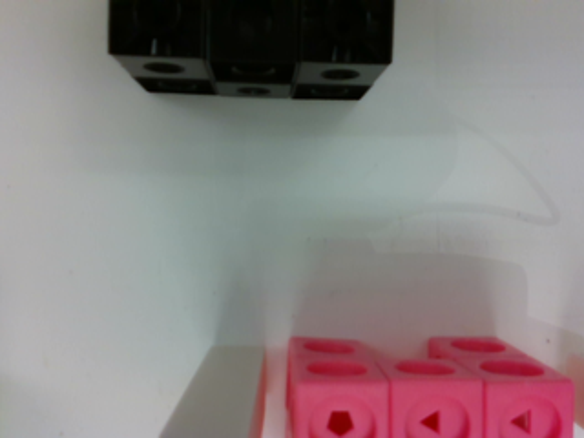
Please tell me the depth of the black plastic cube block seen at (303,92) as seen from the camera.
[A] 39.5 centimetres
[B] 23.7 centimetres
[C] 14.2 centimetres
[C]
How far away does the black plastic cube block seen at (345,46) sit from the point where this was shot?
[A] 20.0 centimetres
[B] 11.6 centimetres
[B]
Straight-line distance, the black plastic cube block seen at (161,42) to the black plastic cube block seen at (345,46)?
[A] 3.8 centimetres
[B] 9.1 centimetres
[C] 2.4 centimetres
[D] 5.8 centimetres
[A]
